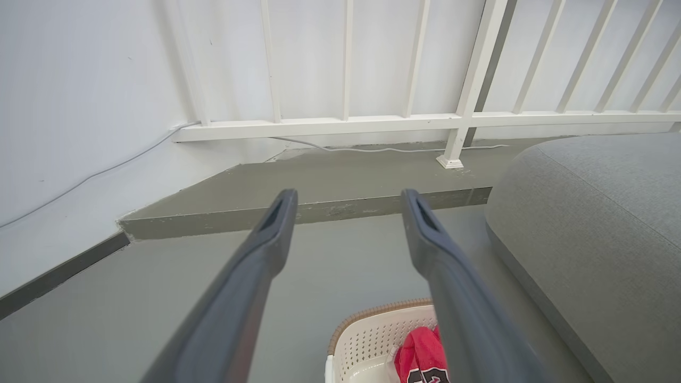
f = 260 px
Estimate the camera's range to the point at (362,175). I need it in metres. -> 0.842 m.
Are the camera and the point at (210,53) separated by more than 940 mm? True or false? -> False.
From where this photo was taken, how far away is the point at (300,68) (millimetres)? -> 866 mm.
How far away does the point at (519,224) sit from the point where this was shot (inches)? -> 20.9 in.
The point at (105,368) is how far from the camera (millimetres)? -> 439 mm.
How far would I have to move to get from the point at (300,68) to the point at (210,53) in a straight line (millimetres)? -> 288 mm.
